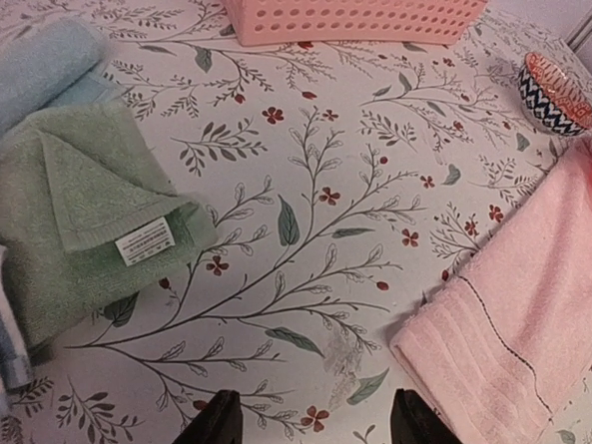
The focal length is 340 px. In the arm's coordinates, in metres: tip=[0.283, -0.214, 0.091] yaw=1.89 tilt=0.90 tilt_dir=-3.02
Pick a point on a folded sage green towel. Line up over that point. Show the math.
Folded sage green towel: pixel (90, 220)
Going straight down, the gripper lands at: (279, 395)
Gap right in the image: about -0.112 m
Gap up in the image: about 0.081 m
Image right, in the arm's axes = (cos(yaw), sin(yaw)) = (cos(1.89), sin(1.89)) = (-0.314, 0.949)
Image up, in the arm's axes = (-sin(yaw), cos(yaw)) = (-0.949, -0.314)
Move = gap right * image right + gap up * image up = -0.112 * (-0.314, 0.949) + 0.081 * (-0.949, -0.314) = (-0.042, -0.132) m
Goal = tip + move = (0.283, -0.214) + (-0.042, -0.132) = (0.241, -0.346) m
Distance to move = sqrt((-0.042)^2 + (-0.132)^2) = 0.139 m
Lined up to begin with (within 0.02 m)? 0.139 >= 0.02, so no
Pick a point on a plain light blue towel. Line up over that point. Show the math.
Plain light blue towel: pixel (45, 70)
Going straight down, the gripper lands at: (279, 395)
Gap right in the image: about -0.192 m
Gap up in the image: about 0.188 m
Image right, in the arm's axes = (cos(yaw), sin(yaw)) = (cos(1.89), sin(1.89)) = (-0.314, 0.949)
Image up, in the arm's axes = (-sin(yaw), cos(yaw)) = (-0.949, -0.314)
Move = gap right * image right + gap up * image up = -0.192 * (-0.314, 0.949) + 0.188 * (-0.949, -0.314) = (-0.118, -0.241) m
Goal = tip + move = (0.283, -0.214) + (-0.118, -0.241) = (0.165, -0.455) m
Distance to move = sqrt((-0.118)^2 + (-0.241)^2) = 0.268 m
Lined up to begin with (within 0.02 m)? 0.268 >= 0.02, so no
